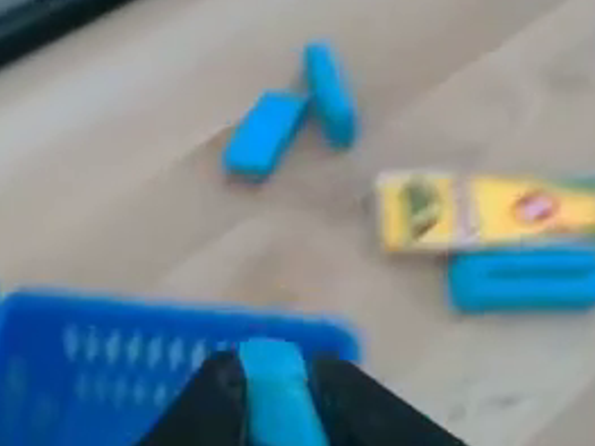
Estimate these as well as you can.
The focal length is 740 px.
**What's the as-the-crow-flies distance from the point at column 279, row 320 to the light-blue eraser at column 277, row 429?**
My estimate is 14.1 cm.

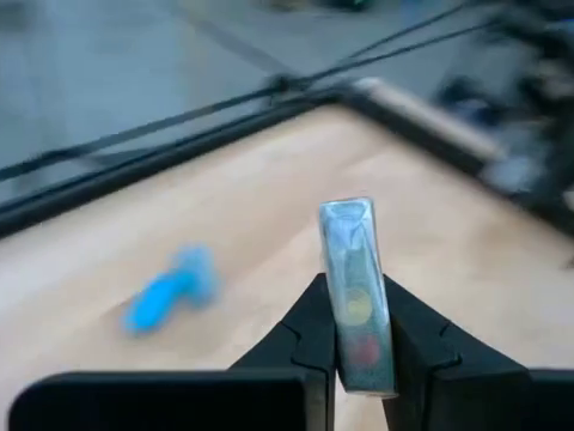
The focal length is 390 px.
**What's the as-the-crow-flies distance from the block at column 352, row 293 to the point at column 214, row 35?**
My estimate is 346.0 cm.

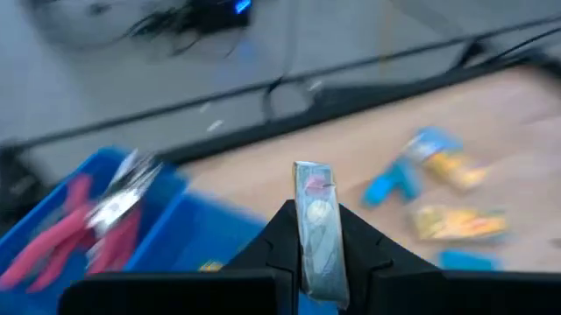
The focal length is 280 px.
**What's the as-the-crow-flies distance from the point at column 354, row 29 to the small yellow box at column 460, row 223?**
My estimate is 246.6 cm.

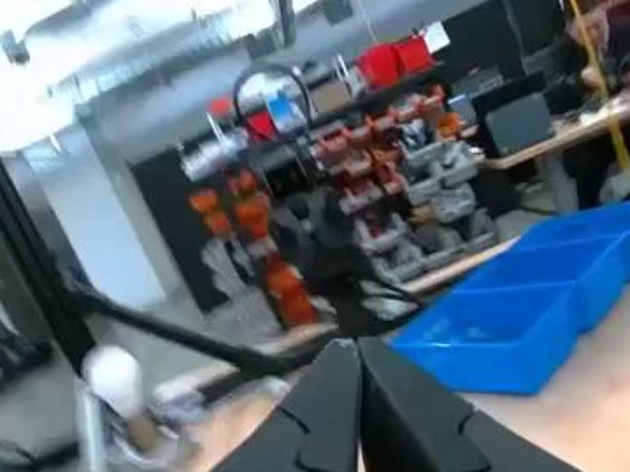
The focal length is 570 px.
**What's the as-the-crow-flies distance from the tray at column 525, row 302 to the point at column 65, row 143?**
My estimate is 399.4 cm.

